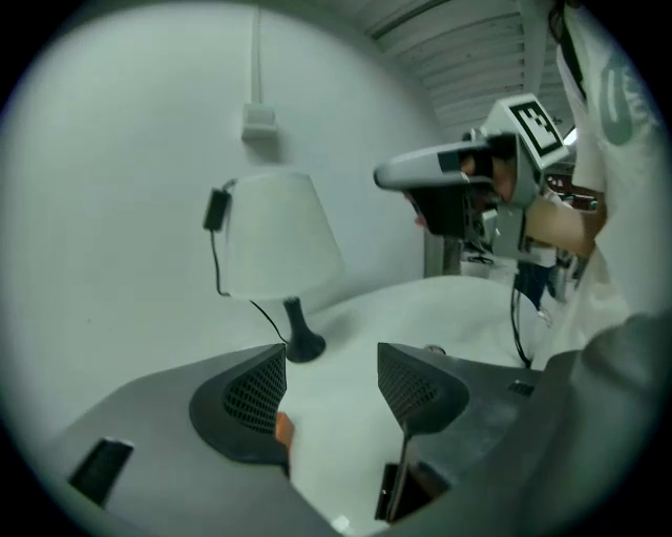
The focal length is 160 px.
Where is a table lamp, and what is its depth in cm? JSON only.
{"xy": [284, 252], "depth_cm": 21.1}
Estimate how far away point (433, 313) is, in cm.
40.6
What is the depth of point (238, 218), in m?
0.199
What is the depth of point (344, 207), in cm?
54.5
